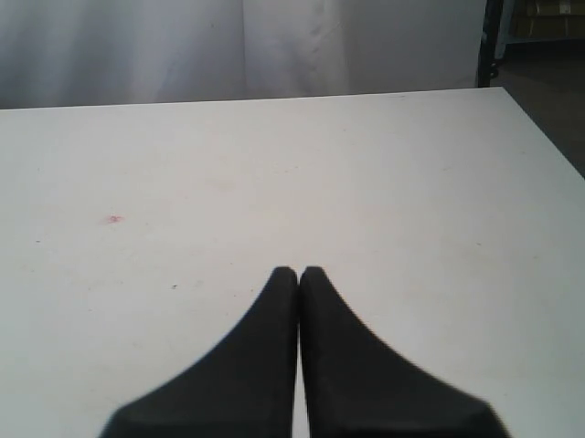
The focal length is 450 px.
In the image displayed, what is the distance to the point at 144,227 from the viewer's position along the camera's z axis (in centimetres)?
44.1

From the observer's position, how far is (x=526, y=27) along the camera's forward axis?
2.42 metres

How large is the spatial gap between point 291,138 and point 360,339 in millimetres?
507

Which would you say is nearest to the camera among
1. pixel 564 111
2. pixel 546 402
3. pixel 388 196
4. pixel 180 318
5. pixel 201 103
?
pixel 546 402

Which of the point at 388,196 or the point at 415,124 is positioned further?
the point at 415,124

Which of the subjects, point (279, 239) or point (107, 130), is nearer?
point (279, 239)

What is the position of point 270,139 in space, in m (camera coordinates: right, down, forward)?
(-0.027, -0.080, 0.579)

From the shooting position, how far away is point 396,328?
327 millimetres

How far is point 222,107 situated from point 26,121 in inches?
11.20

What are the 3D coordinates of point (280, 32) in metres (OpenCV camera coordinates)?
(-0.019, -0.283, 0.756)

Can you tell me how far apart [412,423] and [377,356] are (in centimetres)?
2.3

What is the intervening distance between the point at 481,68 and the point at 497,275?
58.9cm

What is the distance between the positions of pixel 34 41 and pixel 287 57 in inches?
17.07

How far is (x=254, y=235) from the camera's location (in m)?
0.42

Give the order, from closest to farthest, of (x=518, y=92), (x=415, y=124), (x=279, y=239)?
(x=279, y=239) → (x=415, y=124) → (x=518, y=92)

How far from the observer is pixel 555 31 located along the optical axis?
2425mm

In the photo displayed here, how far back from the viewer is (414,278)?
1.199ft

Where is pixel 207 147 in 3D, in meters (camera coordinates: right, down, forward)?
(-0.105, -0.068, 0.569)

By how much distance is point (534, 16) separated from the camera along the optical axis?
2.38 m

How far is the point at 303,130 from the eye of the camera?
59.3cm

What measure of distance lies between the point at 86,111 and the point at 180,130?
0.17 m

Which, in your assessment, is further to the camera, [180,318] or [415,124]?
[415,124]

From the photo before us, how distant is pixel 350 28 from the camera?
0.76 meters
